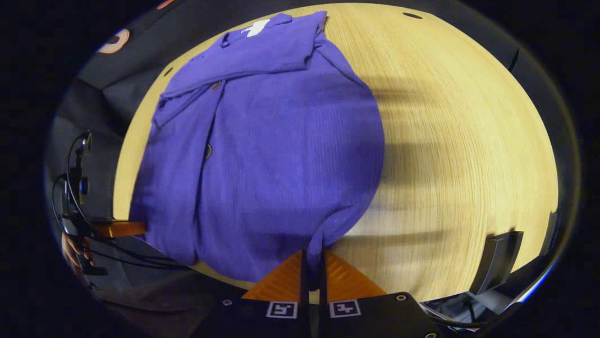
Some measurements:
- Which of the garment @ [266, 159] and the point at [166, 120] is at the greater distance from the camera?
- The point at [166, 120].
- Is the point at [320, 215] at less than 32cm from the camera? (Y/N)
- Y.
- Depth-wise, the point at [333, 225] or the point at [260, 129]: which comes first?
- The point at [333, 225].
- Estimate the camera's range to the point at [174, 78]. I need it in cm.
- Approximately 29.6cm.
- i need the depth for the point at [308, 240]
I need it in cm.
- Approximately 13.5cm.
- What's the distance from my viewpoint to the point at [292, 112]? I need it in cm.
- Approximately 17.1cm.
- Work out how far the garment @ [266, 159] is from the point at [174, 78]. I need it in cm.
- Approximately 37.9cm.
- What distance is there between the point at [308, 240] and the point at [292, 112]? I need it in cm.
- Approximately 13.4cm.
